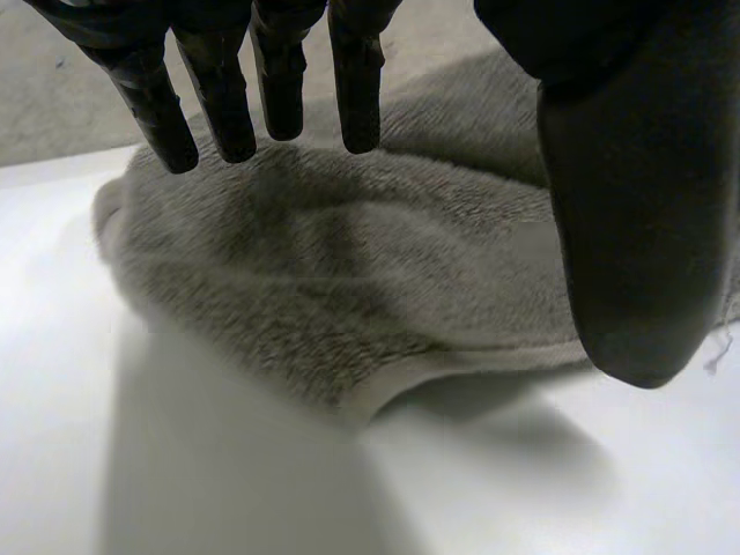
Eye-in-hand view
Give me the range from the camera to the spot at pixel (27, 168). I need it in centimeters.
51.8 cm
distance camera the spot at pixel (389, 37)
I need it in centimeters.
66.1 cm
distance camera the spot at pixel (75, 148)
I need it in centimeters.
55.2 cm
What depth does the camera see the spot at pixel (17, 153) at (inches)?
20.9 in
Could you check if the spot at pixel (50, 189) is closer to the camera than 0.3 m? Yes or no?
no
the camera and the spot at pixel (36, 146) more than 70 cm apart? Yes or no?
no
